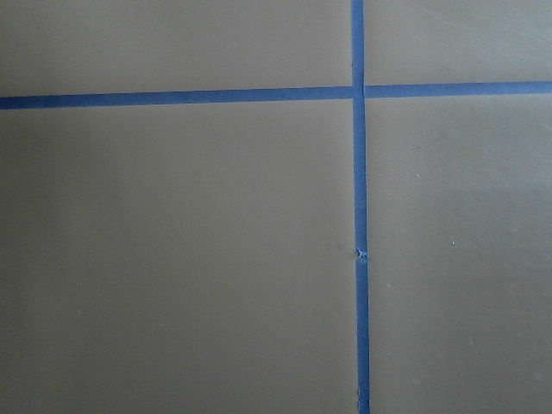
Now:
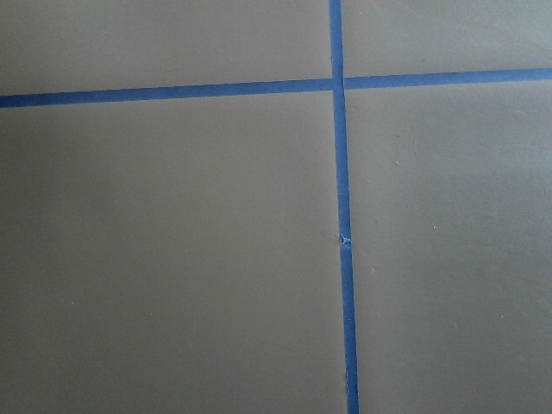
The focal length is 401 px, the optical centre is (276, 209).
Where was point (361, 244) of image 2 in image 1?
[378, 258]
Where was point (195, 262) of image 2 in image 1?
[206, 273]
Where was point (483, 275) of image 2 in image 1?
[501, 292]
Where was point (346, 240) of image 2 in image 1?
[362, 253]
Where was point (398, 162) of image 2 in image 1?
[418, 175]
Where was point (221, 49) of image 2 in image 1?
[237, 53]
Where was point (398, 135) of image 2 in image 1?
[419, 147]
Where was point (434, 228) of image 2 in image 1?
[453, 243]
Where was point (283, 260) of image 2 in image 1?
[296, 273]
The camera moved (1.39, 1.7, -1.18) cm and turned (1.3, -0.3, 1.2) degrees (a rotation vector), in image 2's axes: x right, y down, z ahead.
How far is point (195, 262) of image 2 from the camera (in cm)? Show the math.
Match in image 1: (206, 273)
Lens distortion: small
With the camera's turn undone = (206, 273) rotated by (-1.3, 0.3, -1.2) degrees = (209, 284)
Shift in y = 284 - 262 = 22 px
Pixels from centre = 284 - 209 = 75 px
Depth = (focal length · move down - pixels from centre · move ahead) / shift = (401 · 1.7 - 75 · (-1.18)) / 22 = (681.7 - (-88.5)) / 22 = 770.2 / 22 = 35.0 cm
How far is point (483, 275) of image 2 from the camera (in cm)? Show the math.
Match in image 1: (501, 292)
Lens distortion: small
With the camera's turn undone = (501, 292) rotated by (-1.3, 0.3, -1.2) degrees = (507, 297)
Shift in x = 507 - 483 = 24 px
Pixels from centre = 507 - 276 = 231 px
Depth = (focal length · move right - pixels from centre · move ahead) / shift = (401 · 1.39 - 231 · (-1.18)) / 24 = (557.39 - (-272.58)) / 24 = 829.97 / 24 = 34.6 cm
